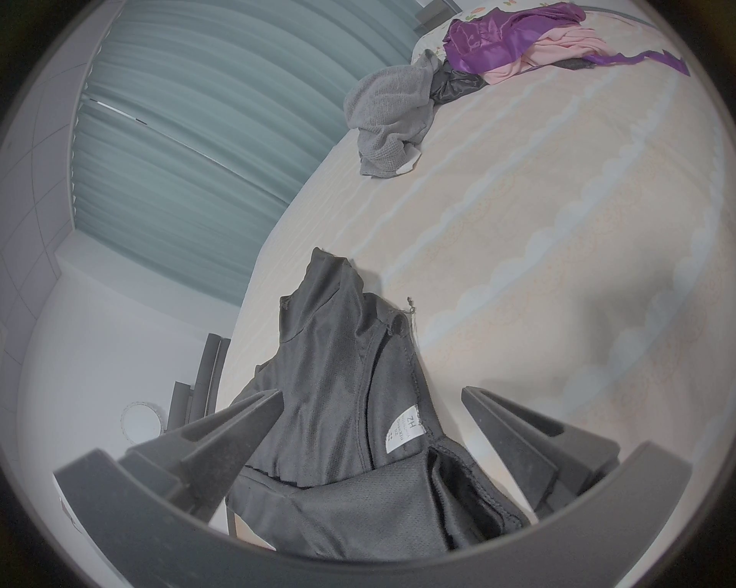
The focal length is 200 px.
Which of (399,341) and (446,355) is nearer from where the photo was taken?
(446,355)

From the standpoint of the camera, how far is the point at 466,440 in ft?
0.291

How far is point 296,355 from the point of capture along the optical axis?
24.0 cm

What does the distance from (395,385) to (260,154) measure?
1.595m

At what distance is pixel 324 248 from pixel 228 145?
144.0 cm

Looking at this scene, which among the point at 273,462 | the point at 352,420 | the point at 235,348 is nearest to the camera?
the point at 352,420

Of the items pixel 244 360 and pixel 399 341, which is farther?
pixel 244 360

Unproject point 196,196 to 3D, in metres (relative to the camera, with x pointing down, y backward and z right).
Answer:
(-0.784, -1.189, -1.376)

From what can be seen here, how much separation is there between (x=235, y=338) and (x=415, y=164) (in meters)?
0.932

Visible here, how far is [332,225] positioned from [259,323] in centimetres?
34.1

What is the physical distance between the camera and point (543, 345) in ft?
0.264

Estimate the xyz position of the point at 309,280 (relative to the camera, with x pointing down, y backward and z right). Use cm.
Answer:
(-2.1, -30.2, -8.9)

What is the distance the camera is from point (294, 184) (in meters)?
1.303

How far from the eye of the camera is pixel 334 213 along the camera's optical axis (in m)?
0.378

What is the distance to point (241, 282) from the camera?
199.2 cm

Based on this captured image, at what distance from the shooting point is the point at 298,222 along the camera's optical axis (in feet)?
2.081

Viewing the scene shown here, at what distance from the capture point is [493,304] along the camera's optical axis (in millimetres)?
109

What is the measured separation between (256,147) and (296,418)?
1.572 metres

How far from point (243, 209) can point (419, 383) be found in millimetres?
1785

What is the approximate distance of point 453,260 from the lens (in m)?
0.143

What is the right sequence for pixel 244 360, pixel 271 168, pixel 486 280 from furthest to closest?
pixel 271 168 → pixel 244 360 → pixel 486 280

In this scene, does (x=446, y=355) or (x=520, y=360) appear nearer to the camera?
(x=520, y=360)

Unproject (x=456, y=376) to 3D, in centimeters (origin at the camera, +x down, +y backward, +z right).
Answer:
(5.0, -11.0, 5.5)
